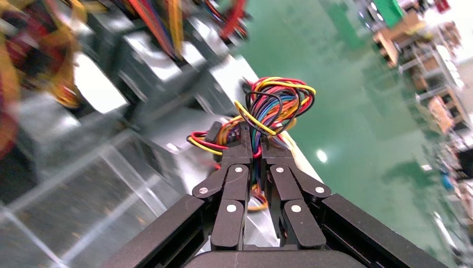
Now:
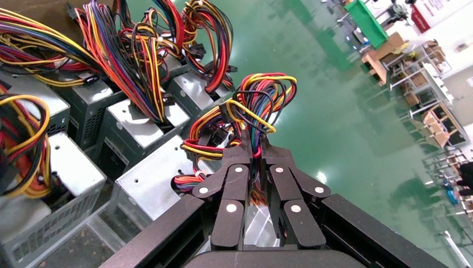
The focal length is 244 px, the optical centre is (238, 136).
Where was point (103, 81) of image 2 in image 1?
[120, 9]
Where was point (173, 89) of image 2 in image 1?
[187, 29]
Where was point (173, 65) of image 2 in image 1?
[187, 3]
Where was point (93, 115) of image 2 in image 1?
[112, 44]
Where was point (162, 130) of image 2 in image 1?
[177, 66]
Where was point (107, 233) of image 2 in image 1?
[120, 167]
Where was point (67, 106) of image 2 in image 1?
[88, 28]
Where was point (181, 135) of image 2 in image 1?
[197, 77]
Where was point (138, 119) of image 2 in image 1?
[156, 52]
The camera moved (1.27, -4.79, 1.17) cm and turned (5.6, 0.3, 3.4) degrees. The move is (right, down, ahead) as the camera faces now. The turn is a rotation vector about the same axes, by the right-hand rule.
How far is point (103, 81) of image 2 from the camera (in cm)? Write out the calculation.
In image 1: (120, 9)
Lens distortion: small
With the camera's turn undone = (120, 9) rotated by (-5.6, -0.3, -3.4) degrees = (117, 44)
Disparity in y = 44 - 81 = -37 px
Pixels from centre = 44 - 136 = -92 px
Depth = (focal length · move down - pixels from centre · move ahead) / disparity = (244 · (-4.79) - (-92) · 1.17) / (-37) = (-1168.76 - (-107.64)) / (-37) = -1061.12 / (-37) = 28.7 cm
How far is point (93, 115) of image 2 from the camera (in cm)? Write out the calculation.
In image 1: (112, 44)
Lens distortion: small
With the camera's turn undone = (112, 44) rotated by (-5.6, -0.3, -3.4) degrees = (110, 77)
Disparity in y = 77 - 115 = -38 px
Pixels from centre = 77 - 136 = -59 px
Depth = (focal length · move down - pixels from centre · move ahead) / disparity = (244 · (-4.79) - (-59) · 1.17) / (-38) = (-1168.76 - (-69.03)) / (-38) = -1099.73 / (-38) = 28.9 cm
